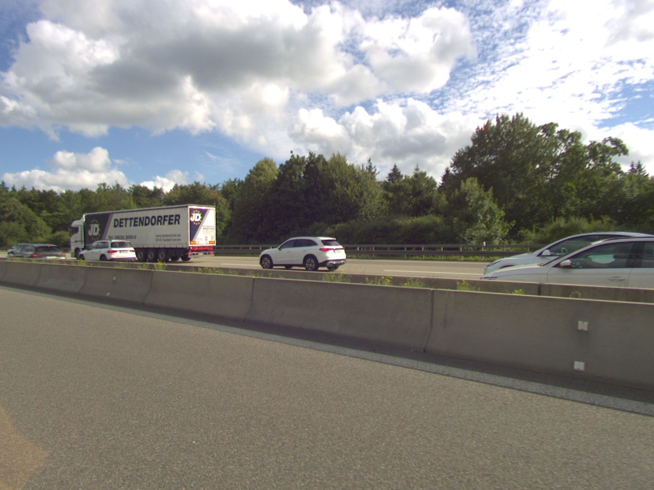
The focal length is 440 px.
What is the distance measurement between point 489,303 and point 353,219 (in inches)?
1539

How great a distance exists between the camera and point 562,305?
5.08 m

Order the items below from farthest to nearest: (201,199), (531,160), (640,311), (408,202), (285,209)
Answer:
1. (201,199)
2. (408,202)
3. (285,209)
4. (531,160)
5. (640,311)

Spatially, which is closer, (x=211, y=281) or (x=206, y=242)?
(x=211, y=281)

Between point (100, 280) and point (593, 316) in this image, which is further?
point (100, 280)

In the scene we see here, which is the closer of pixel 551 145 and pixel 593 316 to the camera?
pixel 593 316

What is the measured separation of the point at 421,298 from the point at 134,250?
2244cm

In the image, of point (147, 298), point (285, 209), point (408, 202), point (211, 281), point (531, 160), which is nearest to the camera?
point (211, 281)

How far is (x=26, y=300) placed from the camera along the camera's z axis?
11.2m

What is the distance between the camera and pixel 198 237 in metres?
29.5

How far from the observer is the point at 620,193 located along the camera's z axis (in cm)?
4088

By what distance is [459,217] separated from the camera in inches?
1360

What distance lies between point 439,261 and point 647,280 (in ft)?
76.1

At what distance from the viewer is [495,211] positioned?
34.5 meters

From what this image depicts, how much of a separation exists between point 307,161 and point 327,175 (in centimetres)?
509

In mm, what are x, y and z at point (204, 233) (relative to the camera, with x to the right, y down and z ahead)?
(-8512, -750, 29882)

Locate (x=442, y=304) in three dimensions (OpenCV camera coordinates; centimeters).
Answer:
(150, 76, 592)

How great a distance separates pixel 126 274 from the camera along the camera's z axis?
1083 cm

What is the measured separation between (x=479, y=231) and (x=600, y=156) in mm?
16752

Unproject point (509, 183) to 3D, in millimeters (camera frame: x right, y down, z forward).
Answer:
(16673, -5487, 41628)

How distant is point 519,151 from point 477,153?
3.71m

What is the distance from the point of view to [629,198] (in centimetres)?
4043

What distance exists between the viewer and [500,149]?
143 ft
